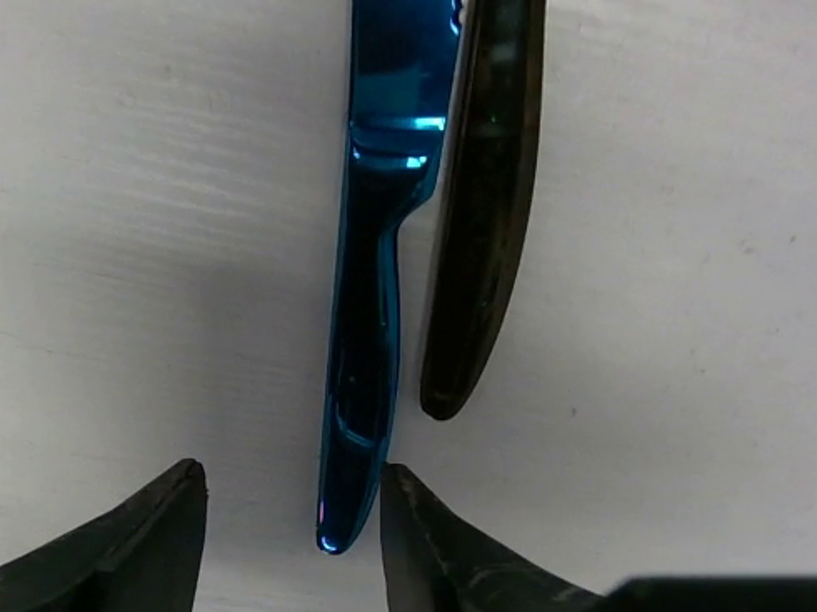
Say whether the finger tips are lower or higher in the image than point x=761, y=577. Higher.
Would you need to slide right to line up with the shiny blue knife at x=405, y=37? Yes.
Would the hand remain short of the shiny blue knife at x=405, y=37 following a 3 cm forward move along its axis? Yes.
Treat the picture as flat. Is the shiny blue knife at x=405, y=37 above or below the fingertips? Above.
